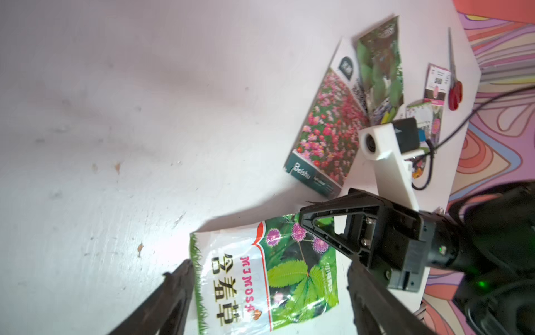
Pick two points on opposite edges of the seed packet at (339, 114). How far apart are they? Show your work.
Actual span ~ 15.9 cm
Edge pixels: (308, 186), (358, 73)
Apparent span = sqrt((358 - 308)**2 + (186 - 73)**2) = 124 px
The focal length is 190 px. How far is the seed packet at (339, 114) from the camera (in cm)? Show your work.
Depth = focal length * actual span / apparent span = 190 * 15.9 / 124 = 24.4 cm
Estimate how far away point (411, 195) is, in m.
0.186
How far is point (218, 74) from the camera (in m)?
0.158
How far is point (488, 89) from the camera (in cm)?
59.5
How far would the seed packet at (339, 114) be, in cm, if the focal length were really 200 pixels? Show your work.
Depth = focal length * actual span / apparent span = 200 * 15.9 / 124 = 25.6 cm
